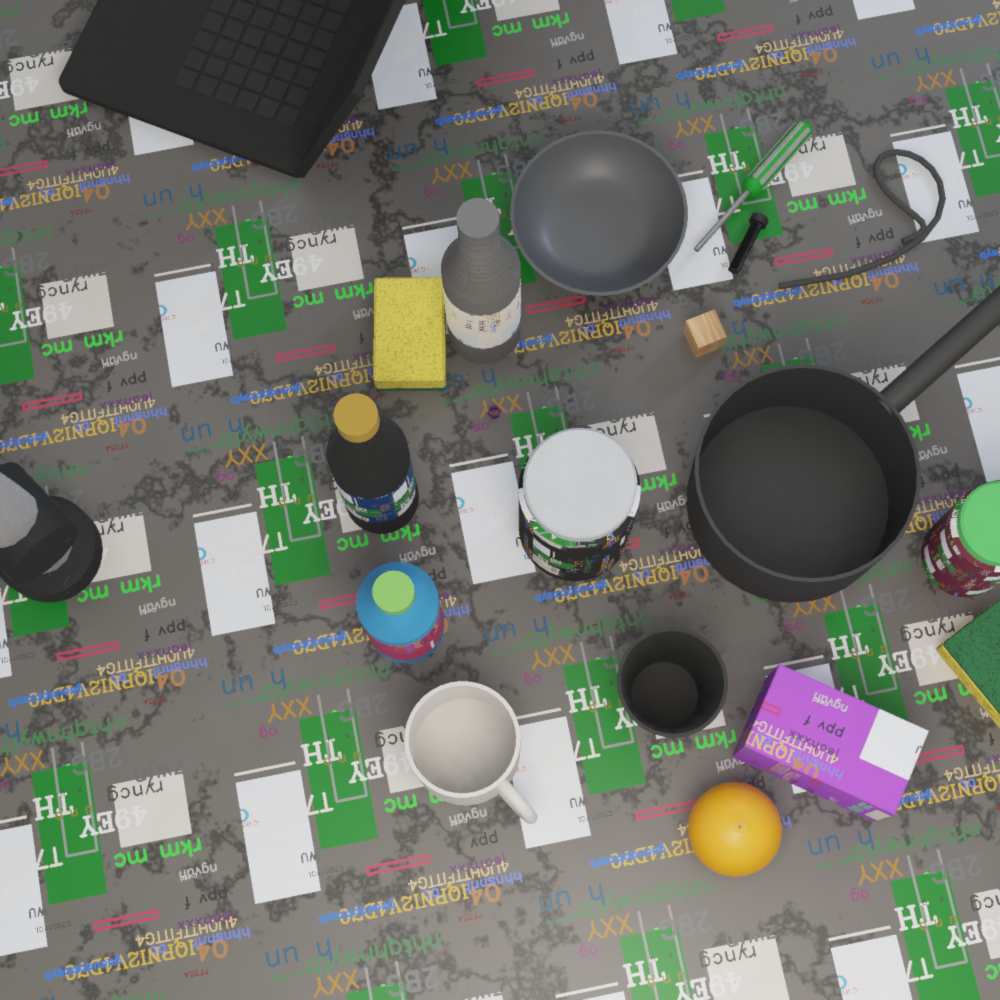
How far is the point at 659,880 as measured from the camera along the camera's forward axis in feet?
4.35

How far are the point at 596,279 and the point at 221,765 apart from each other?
0.50 m

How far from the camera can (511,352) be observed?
56.31 inches

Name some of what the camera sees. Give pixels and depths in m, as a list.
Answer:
- mug [466,746]: 1.348 m
- bolt [748,241]: 1.439 m

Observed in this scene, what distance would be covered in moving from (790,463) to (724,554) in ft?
0.41

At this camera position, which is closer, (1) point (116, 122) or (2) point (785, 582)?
(2) point (785, 582)

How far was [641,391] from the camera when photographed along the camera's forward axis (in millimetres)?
1421

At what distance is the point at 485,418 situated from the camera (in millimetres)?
1417

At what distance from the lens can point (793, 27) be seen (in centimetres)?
150.0

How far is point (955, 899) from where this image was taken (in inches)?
51.96

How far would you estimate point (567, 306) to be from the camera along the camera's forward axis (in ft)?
4.72

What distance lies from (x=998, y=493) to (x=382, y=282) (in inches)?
20.21

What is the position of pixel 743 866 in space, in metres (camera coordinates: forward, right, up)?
(1.276, 0.179, -0.270)

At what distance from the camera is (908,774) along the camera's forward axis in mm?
1265

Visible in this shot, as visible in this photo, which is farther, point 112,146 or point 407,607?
point 112,146

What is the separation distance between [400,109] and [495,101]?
8.2 cm

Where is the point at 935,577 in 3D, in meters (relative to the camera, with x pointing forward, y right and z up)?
(1.360, 0.341, -0.061)
